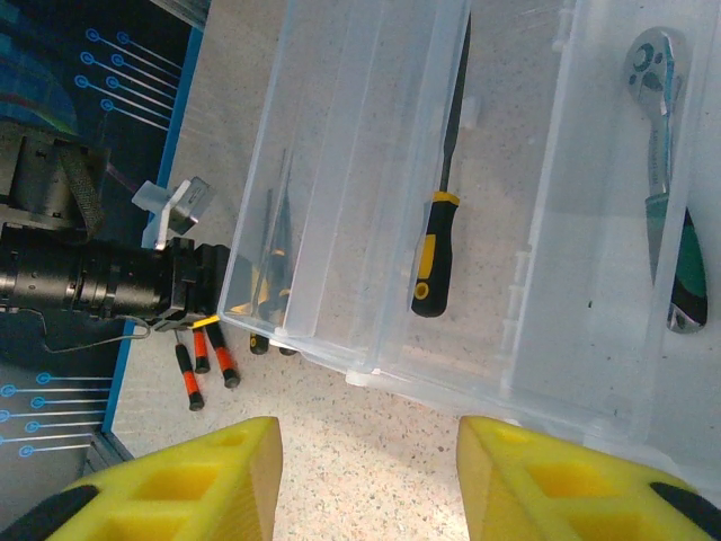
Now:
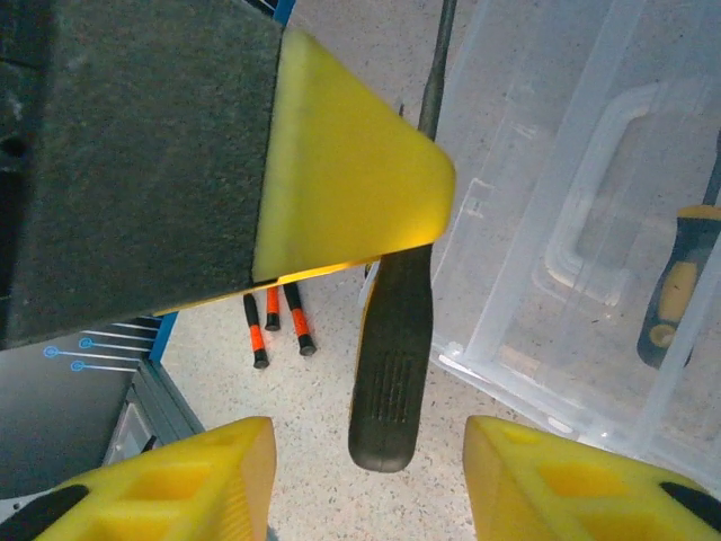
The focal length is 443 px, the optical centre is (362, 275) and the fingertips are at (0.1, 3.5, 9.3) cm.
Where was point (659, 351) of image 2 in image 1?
[420, 302]
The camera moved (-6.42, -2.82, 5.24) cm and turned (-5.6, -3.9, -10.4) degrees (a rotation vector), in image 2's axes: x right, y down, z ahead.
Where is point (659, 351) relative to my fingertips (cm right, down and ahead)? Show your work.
In image 1: (420, 302)
Lens distortion: small
Corrected for the turn = (420, 302) rotated by (5.6, 3.9, 10.4) degrees = (449, 272)
Disparity in x = 449 - 659 = -210 px
Pixels from centre = 449 - 362 = 87 px
Depth = (focal length * move right - pixels from centre * move ahead) / disparity = (443 * (-6.42) - 87 * 5.24) / (-210) = (-2844.06 - 455.88) / (-210) = -3299.94 / (-210) = 15.7 cm
Right of the camera ≈ 10.7 cm
Down from the camera ≈ 2.7 cm
Offset = (right, down, depth) - fingertips = (10.7, 2.7, 15.7) - (0.1, 3.5, 9.3) = (10.6, -0.8, 6.4) cm
Between the fingers? no
